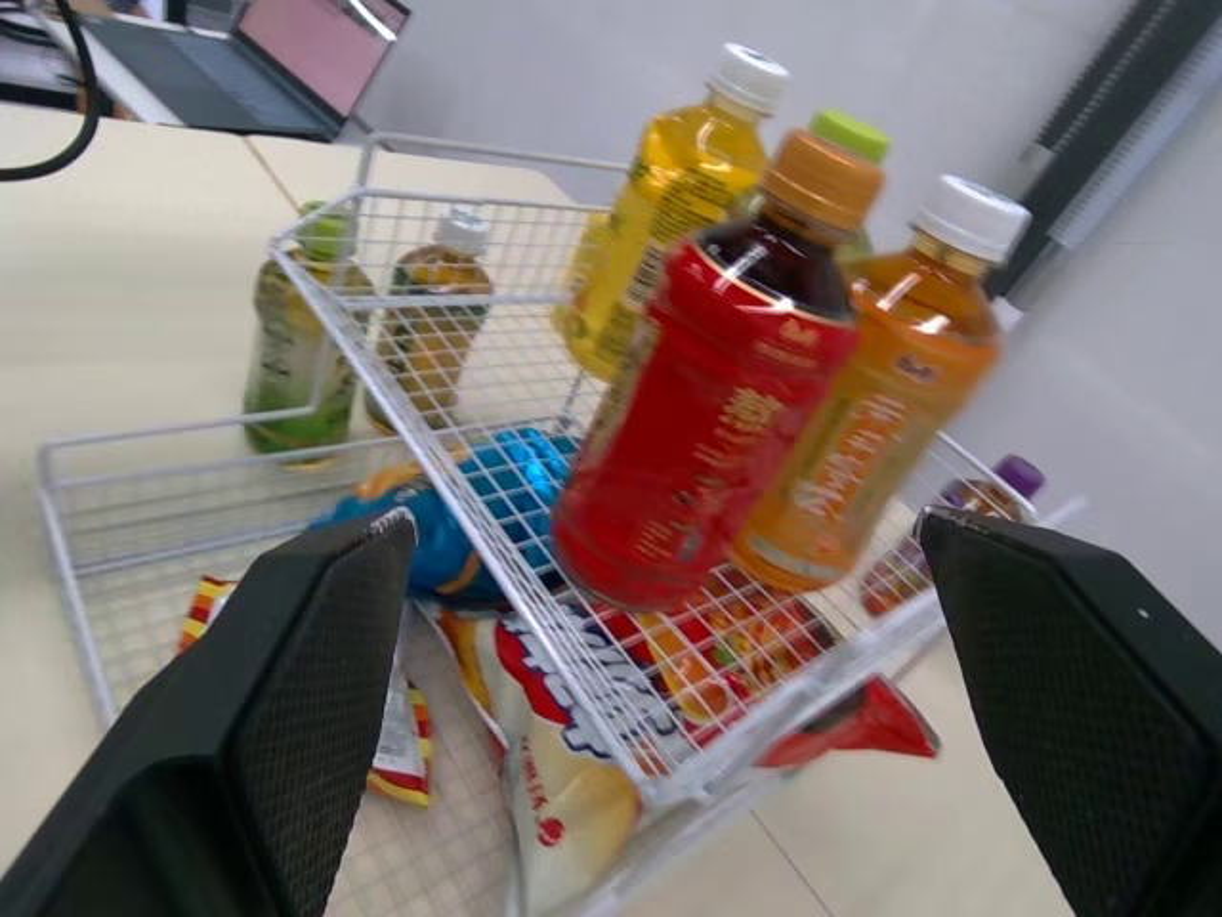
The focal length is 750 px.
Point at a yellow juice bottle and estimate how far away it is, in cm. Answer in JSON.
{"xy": [701, 153], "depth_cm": 31.7}
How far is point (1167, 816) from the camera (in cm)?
6.0
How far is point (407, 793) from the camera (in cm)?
31.6
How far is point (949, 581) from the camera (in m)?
0.098
